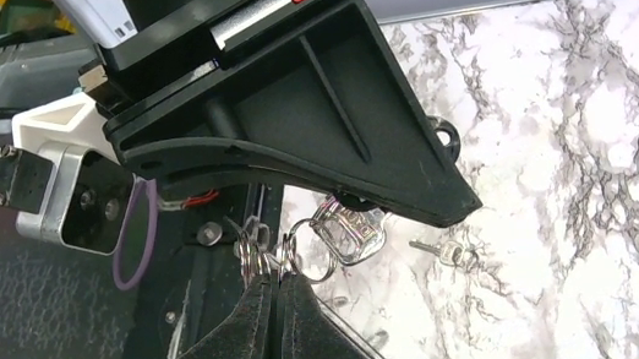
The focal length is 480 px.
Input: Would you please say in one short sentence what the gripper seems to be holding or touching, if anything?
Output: It seems to be touching a cluster of shiny metal rings.
Input: Need to know: does aligning with the small loose silver key at [442, 250] require a leftward move of the jaws? (Y/N)
Output: N
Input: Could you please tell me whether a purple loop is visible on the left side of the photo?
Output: Yes, it is.
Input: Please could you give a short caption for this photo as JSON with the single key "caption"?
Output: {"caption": "A black gripper over a white and grey marbled surface"}
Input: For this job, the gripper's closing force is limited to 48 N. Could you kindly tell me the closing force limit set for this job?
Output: 48 N
Input: I'd like the distance from the camera to the small loose silver key at [442, 250]. Round it.
Output: about 47 cm
